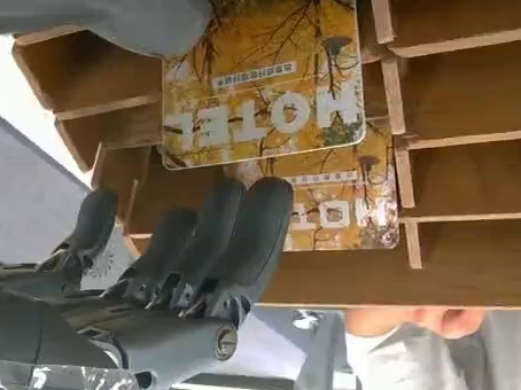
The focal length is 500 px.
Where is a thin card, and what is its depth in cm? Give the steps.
Position in the image: (262, 91)
Opposite edges: (163, 80), (359, 53)
Apparent size = √((359 - 163)² + (80 - 53)²) = 198 px
True size ≈ 5.3 cm
Distance from the camera = focal length × true size / apparent size = 500 × 5.3 / 198 = 13.4 cm
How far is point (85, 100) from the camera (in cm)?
15.5
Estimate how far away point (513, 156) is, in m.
0.143
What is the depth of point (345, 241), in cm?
15.2
